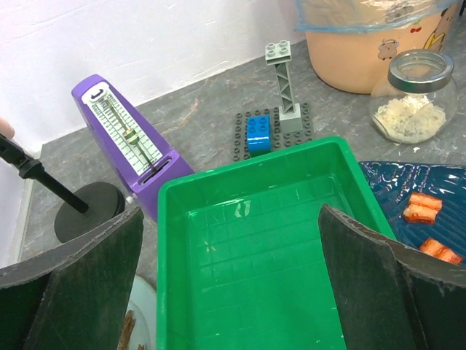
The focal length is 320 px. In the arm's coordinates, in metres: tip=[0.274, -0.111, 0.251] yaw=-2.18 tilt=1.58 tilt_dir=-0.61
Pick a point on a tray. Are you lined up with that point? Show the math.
Tray: pixel (247, 295)
Spot straight below the gripper: (290, 338)
Error right in the image ≈ -0.044 m
Error up in the image ≈ 0.047 m
Image right, in the arm's axes = (cos(yaw), sin(yaw)) = (cos(-2.18), sin(-2.18)) = (-0.572, -0.820)
Image up, in the arm's axes = (-sin(yaw), cos(yaw)) = (0.820, -0.572)
Move = error right · image right + error up · image up = -0.044 · (-0.572, -0.820) + 0.047 · (0.820, -0.572) = (0.064, 0.009) m
New position = tip + move = (0.274, -0.111) + (0.064, 0.009) = (0.338, -0.102) m
Distance to move = √(0.064² + 0.009²) = 0.065 m
Lined up (within 0.02 m)? 0.065 ≥ 0.02, so no
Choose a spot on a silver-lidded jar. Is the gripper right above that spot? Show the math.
Silver-lidded jar: pixel (413, 101)
Spot straight below the gripper: (290, 338)
Error right in the image ≈ 0.185 m
Error up in the image ≈ 0.227 m
Image right, in the arm's axes = (cos(yaw), sin(yaw)) = (cos(-2.18), sin(-2.18)) = (-0.572, -0.820)
Image up, in the arm's axes = (-sin(yaw), cos(yaw)) = (0.820, -0.572)
Move = error right · image right + error up · image up = 0.185 · (-0.572, -0.820) + 0.227 · (0.820, -0.572) = (0.080, -0.282) m
New position = tip + move = (0.274, -0.111) + (0.080, -0.282) = (0.354, -0.393) m
Distance to move = √(0.080² + (-0.282)²) = 0.293 m
Lined up (within 0.02 m)? 0.293 ≥ 0.02, so no
